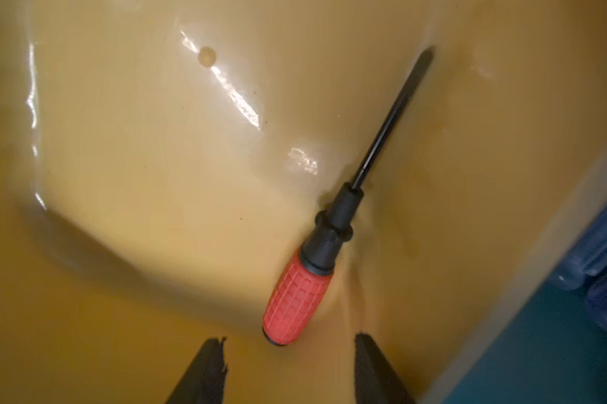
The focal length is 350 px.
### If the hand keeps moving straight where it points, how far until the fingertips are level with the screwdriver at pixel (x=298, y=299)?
Roughly 0.040 metres.

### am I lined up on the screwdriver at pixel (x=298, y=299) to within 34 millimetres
Yes.

